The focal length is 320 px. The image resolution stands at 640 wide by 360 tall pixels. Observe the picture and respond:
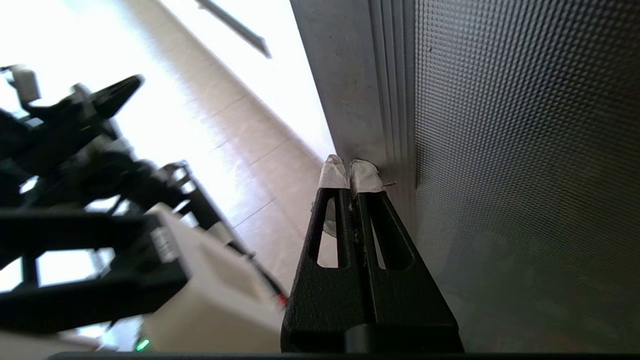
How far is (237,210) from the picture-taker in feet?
5.88

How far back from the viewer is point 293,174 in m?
1.85

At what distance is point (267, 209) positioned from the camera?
174.7cm

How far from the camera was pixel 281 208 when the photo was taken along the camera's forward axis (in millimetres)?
1729

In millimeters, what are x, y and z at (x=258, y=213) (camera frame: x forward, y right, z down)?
(1749, -325, 169)

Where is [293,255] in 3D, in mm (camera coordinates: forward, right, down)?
(1533, -120, 349)

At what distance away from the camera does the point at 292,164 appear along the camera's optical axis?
1.89m

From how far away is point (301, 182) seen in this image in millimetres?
1798

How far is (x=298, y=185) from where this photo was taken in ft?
5.87

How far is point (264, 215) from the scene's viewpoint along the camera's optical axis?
1.73 meters

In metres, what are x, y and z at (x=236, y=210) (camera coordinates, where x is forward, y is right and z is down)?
(1.794, -0.456, 0.160)

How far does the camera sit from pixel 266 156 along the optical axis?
198.3 cm
